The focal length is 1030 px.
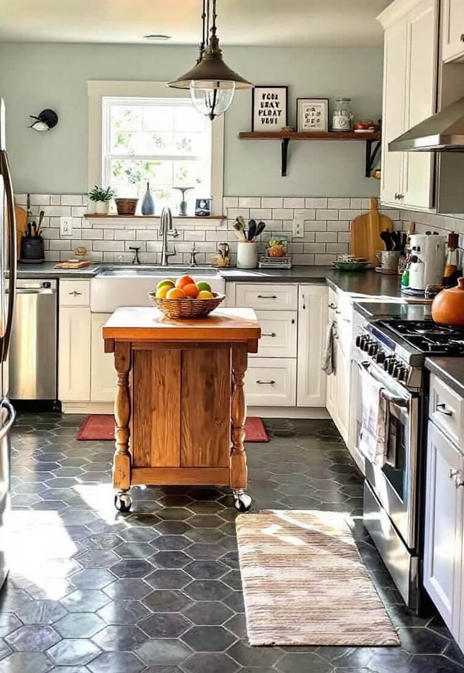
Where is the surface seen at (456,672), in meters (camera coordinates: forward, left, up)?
(3.33, -0.72, -1.08)

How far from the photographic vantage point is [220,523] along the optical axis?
15.8ft

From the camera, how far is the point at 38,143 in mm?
7591

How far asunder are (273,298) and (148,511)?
237 centimetres

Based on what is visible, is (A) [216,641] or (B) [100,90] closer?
(A) [216,641]

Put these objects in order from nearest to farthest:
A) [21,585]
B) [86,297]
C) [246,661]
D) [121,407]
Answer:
1. [246,661]
2. [21,585]
3. [121,407]
4. [86,297]

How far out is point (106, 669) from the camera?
3.30 m

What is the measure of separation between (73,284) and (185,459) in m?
2.23

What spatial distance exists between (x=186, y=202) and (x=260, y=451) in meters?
2.35

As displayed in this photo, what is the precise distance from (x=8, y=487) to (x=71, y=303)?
2972 millimetres

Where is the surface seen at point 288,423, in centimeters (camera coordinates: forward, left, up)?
(691, -38, -59)

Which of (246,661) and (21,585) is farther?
(21,585)

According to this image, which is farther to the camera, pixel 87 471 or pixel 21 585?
pixel 87 471

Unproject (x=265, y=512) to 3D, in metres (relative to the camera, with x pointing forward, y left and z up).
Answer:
(4.97, -0.16, -0.85)

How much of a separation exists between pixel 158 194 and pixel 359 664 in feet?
16.2

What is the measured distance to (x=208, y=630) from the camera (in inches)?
142

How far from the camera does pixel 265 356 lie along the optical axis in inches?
275

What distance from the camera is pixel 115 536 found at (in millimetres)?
4586

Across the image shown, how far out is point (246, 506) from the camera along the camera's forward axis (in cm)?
500

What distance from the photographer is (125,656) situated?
134 inches

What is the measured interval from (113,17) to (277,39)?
1331mm

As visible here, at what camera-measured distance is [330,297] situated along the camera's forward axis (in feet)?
22.3

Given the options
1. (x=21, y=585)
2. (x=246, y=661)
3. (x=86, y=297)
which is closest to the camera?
(x=246, y=661)
